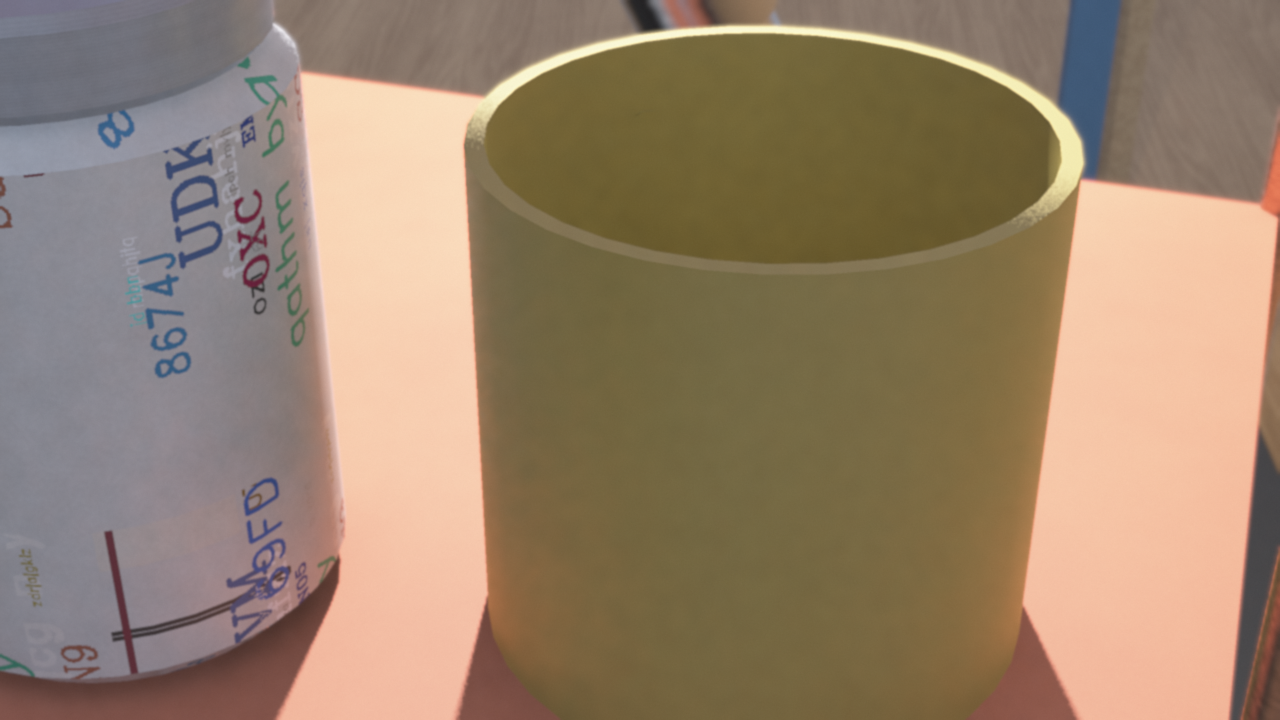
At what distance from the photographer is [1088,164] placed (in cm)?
298.1

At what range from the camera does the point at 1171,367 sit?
0.374 metres

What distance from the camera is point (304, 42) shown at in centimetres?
401.0

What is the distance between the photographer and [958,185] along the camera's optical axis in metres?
0.298

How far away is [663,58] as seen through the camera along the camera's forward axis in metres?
0.301

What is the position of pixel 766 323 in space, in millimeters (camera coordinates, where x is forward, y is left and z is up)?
(230, -16, 5)

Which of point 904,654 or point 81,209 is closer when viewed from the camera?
point 81,209

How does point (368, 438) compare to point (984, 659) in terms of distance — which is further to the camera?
point (368, 438)

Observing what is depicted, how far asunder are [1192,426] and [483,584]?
0.480ft

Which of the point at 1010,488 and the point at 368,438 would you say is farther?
the point at 368,438

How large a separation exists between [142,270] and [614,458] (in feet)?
0.233

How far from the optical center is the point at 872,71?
0.986 ft

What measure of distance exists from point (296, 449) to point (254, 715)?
42 mm

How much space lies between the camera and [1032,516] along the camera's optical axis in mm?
281

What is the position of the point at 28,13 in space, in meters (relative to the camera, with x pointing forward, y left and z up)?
(0.233, 0.080, 0.045)

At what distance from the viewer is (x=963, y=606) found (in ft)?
0.874

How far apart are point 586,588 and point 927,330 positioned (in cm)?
6.6
